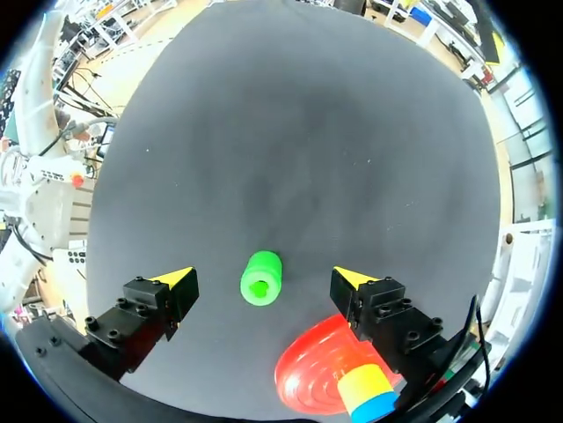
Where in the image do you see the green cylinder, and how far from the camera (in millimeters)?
[261, 278], 93 millimeters

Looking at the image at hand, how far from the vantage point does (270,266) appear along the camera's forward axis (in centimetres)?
10.8

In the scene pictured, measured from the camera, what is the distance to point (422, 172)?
14.2 cm

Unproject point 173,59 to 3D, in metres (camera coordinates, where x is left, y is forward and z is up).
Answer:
(0.140, 0.177, 0.211)

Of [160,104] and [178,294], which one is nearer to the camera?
[178,294]

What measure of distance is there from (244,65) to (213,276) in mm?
222

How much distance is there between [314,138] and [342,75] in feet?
0.312

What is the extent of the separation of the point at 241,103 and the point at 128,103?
181 mm

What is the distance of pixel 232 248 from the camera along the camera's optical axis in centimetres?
14.9

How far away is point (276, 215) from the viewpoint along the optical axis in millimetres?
149

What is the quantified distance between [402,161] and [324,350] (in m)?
0.185

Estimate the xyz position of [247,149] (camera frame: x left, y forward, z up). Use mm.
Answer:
(20, 156, 49)

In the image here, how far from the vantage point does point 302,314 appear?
139 millimetres

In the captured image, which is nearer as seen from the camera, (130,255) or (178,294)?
(178,294)

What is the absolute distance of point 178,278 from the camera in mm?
90

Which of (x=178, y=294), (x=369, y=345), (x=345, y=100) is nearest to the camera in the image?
(x=178, y=294)

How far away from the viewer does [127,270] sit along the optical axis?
155 mm

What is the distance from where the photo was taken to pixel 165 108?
16.8 cm
